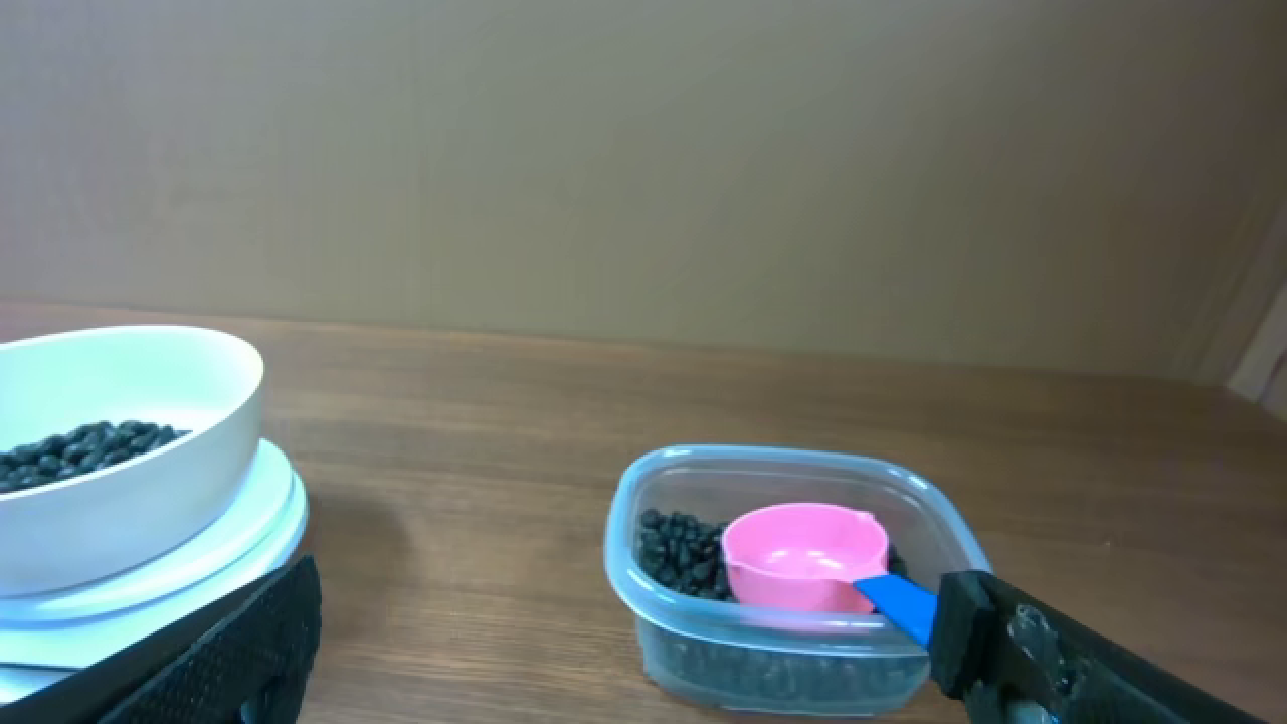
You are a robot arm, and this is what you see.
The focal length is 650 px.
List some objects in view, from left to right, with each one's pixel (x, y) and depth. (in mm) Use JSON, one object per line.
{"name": "white plate", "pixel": [73, 644], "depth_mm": 269}
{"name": "white bowl", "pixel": [204, 383], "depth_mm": 372}
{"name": "white plate", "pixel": [266, 485], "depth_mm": 342}
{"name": "clear plastic container", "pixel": [730, 656], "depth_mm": 260}
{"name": "pink measuring cup", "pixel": [791, 556], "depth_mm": 323}

